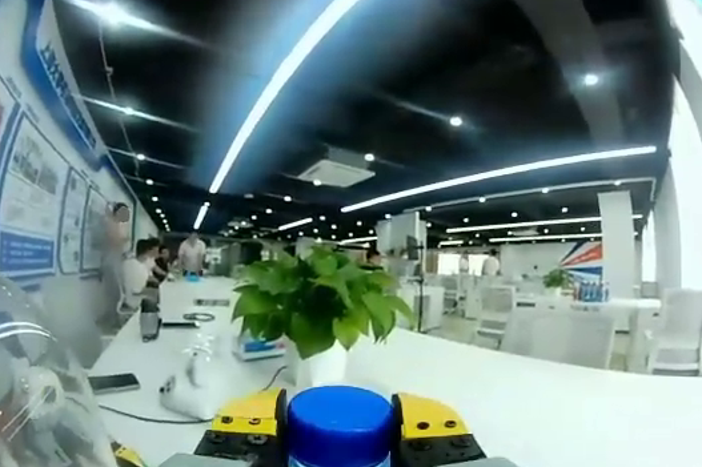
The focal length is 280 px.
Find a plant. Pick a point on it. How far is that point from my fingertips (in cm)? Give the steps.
Where the fingertips would meet: at (363, 372), depth ≈ 12.8 cm
Plant: at (319, 302), depth ≈ 50.5 cm
Forward = object depth - fingertip depth = 50.5 - 12.8 = 37.7 cm
Right of the fingertips ≈ -4.8 cm
Down from the fingertips ≈ 2.7 cm
Total distance = √(forward² + right² + down²) = √(37.7² + (-4.8)² + 2.7²) = 38.1 cm
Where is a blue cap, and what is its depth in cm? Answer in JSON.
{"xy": [339, 425], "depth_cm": 8.1}
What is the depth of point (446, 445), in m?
0.064
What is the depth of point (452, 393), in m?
0.562
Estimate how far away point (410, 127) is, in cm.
305.2
